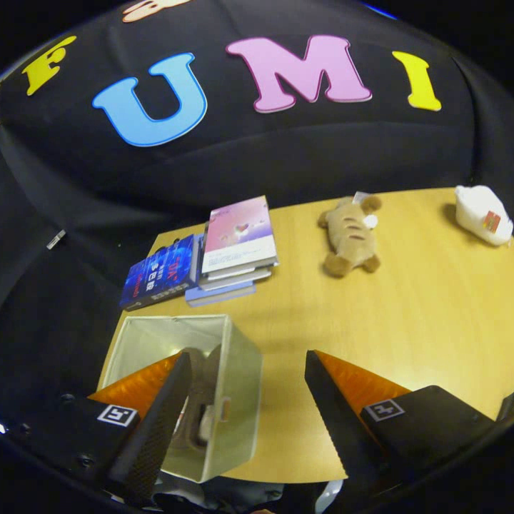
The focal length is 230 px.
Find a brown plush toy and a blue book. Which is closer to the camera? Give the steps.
Brown plush toy: at (352, 240), depth ≈ 46.1 cm
Blue book: at (200, 297), depth ≈ 53.4 cm
Comparison: 46.1 < 53.4
Closer: brown plush toy
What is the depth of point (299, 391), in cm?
34.5
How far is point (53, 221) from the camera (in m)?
0.743
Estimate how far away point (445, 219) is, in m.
0.469
